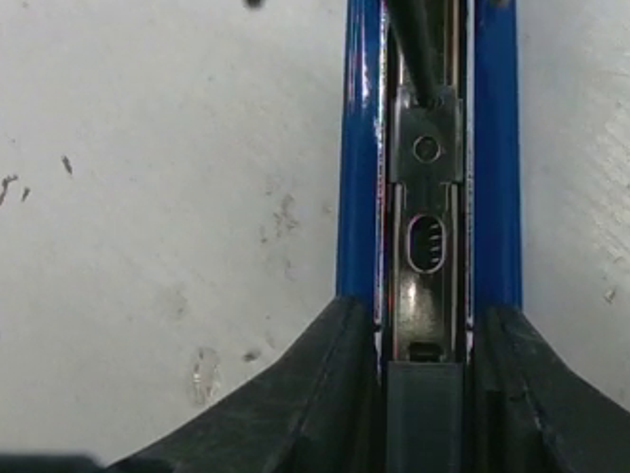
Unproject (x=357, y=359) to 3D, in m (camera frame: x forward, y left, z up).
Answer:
(0.123, -0.007, -0.018)

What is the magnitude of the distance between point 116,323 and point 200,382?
0.90 inches

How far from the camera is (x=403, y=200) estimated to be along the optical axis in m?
0.135

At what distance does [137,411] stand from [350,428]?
0.260 ft

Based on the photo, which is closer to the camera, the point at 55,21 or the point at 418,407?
the point at 418,407

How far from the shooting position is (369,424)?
132 millimetres

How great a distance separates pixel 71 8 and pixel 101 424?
0.302ft

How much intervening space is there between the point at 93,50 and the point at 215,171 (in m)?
0.041

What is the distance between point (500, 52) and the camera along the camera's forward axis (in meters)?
0.148

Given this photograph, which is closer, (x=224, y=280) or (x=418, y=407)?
(x=418, y=407)

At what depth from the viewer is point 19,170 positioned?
0.194 meters

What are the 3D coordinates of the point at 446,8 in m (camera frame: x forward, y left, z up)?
(0.131, -0.022, 0.037)

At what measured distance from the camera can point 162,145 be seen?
0.184m

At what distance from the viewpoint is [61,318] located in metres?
0.188

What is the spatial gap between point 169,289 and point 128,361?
1.8 cm

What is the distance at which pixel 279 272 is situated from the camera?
0.569ft

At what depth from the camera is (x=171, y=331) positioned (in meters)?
0.180

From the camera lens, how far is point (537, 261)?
157 mm

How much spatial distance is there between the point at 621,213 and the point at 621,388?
0.033 m

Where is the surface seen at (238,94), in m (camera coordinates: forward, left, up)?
(0.180, 0.016, 0.030)

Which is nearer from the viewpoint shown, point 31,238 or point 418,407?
point 418,407
